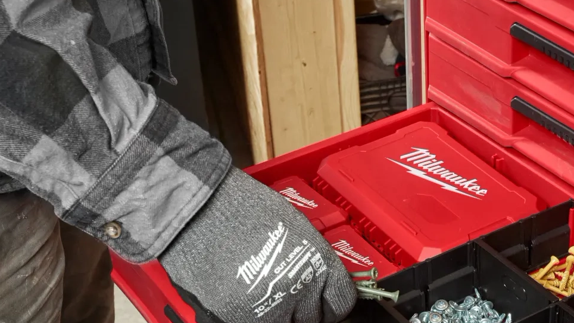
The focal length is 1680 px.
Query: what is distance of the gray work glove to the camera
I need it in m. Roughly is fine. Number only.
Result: 1.4
